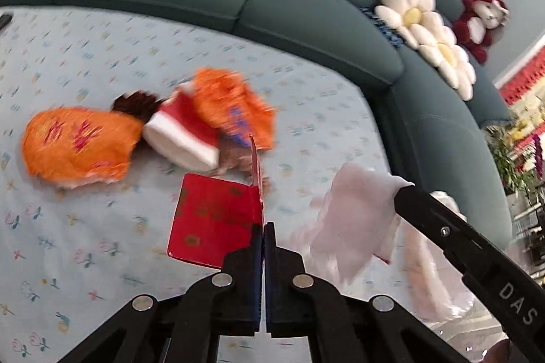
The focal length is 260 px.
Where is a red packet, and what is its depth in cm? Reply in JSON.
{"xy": [213, 222], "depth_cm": 13.5}
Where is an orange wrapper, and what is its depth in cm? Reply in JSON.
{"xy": [75, 151], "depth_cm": 20.2}
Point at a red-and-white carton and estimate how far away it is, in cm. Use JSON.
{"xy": [183, 134], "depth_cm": 25.3}
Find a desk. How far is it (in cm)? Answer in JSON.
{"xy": [54, 226], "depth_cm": 18.9}
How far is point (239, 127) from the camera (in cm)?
29.3
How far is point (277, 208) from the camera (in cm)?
30.4
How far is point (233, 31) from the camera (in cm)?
77.9
